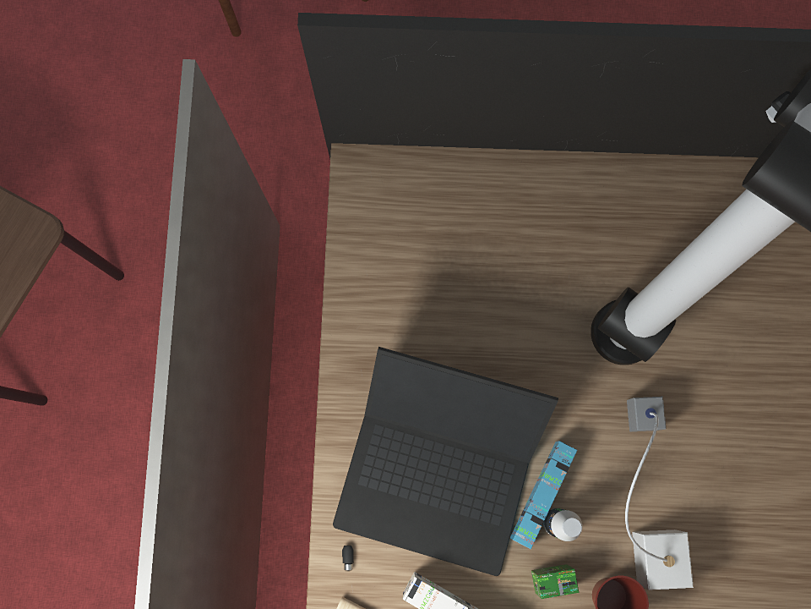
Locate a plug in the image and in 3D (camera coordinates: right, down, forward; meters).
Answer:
[347,557], at (-0.102, 0.447, 1.573)

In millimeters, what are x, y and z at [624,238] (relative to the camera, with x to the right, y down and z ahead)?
(418, -125, 1701)

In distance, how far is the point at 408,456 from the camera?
1.613 meters

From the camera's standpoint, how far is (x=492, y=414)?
1537 mm

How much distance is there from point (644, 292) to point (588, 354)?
250mm

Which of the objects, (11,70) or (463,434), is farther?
(11,70)

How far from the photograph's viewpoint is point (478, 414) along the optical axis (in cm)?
154.6

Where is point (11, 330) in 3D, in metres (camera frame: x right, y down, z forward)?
(-1.047, 0.068, 2.366)

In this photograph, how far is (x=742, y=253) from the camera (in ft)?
3.877

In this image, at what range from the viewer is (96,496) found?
228.6cm

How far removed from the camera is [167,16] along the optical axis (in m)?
2.533

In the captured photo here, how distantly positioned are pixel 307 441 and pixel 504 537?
0.846 meters

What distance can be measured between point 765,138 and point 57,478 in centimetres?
185.0

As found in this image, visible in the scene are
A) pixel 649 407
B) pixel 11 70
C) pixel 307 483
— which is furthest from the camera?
pixel 11 70

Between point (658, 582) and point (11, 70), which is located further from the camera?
point (11, 70)

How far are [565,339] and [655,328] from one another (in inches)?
8.74

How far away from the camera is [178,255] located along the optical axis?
1385mm

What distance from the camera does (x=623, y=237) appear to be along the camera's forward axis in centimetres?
170.1
